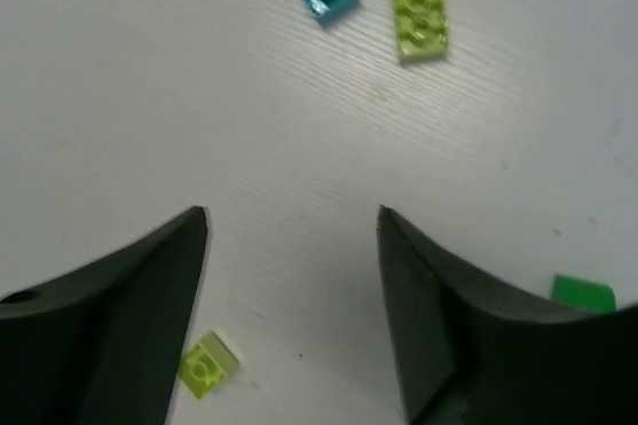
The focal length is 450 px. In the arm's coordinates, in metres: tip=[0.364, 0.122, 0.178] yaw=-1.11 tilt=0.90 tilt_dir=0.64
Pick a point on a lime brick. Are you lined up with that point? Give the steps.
Lime brick: at (420, 14)
Going straight down, the gripper lands at: (353, 191)
Gap right in the image ≈ 0.044 m
Gap up in the image ≈ 0.111 m
Image right, in the arm's axes = (cos(yaw), sin(yaw)) = (cos(-1.11), sin(-1.11)) = (0.445, -0.896)
Image up, in the arm's axes = (-sin(yaw), cos(yaw)) = (0.896, 0.445)
Move = gap right × image right + gap up × image up = 0.044 × (0.445, -0.896) + 0.111 × (0.896, 0.445) = (0.119, 0.010) m
Goal = tip + move = (0.364, 0.122) + (0.119, 0.010) = (0.483, 0.132) m
Distance to move = √(0.119² + 0.010²) = 0.119 m
Lined up (within 0.02 m)? 0.119 ≥ 0.02, so no
